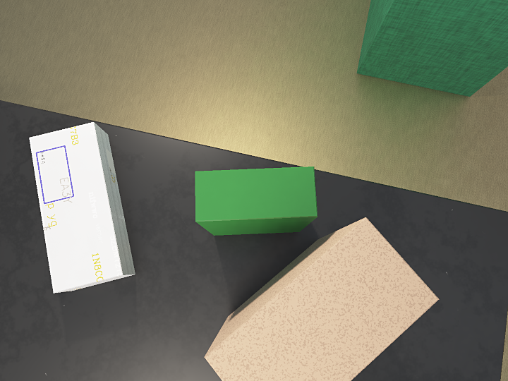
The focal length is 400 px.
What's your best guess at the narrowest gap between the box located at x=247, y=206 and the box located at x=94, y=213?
10.2 cm
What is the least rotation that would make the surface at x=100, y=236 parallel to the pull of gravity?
90°
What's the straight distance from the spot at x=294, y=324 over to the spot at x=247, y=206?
11.5 cm
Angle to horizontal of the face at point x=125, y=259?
90°
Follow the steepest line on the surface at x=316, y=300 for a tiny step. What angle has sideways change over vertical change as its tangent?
90°
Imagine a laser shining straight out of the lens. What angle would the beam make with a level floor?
79°
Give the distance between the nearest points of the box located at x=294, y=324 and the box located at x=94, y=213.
12.1 cm
